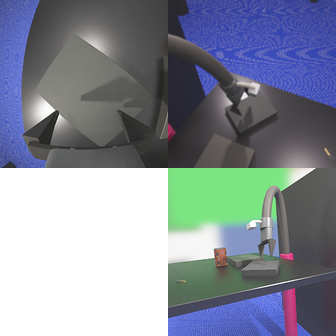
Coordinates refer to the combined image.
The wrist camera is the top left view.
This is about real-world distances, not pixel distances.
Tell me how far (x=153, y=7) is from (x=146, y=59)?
162 millimetres

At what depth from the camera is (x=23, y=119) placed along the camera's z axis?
9.55 inches

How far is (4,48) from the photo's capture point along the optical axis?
117.3 centimetres

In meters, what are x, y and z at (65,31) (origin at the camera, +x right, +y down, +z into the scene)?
(-0.045, -0.122, 0.203)

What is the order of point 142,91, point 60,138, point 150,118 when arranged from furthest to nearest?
point 60,138, point 150,118, point 142,91

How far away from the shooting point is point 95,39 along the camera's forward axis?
18.9cm

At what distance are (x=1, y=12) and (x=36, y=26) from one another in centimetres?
261.2

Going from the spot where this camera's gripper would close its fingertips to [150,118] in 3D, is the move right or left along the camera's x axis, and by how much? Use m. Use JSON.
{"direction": "right", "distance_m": 0.140}

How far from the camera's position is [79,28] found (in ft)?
0.641

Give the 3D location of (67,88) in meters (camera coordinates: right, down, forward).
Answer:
(-0.031, 0.007, 0.179)

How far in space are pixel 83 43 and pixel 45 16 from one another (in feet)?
0.543

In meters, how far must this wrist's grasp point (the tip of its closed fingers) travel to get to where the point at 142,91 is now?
0.102

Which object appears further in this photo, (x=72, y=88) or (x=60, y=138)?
(x=60, y=138)

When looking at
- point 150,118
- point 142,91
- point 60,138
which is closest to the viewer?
point 142,91

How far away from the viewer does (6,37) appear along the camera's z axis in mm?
1166

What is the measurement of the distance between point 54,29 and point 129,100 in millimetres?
232

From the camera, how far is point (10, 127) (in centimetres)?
121.6

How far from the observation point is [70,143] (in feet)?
0.697

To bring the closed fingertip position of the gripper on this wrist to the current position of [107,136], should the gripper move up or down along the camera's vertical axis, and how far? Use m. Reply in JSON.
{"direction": "down", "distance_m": 0.057}

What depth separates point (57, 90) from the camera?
18.3 cm

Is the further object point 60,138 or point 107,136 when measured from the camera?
point 60,138

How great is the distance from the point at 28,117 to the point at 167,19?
0.470 metres

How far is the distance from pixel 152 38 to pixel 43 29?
270 mm

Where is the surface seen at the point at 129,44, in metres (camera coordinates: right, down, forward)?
(0.094, -0.082, 0.175)

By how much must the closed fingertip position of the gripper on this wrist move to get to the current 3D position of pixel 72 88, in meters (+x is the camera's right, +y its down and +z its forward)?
(-0.027, -0.036, 0.033)

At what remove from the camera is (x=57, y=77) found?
18.2 cm
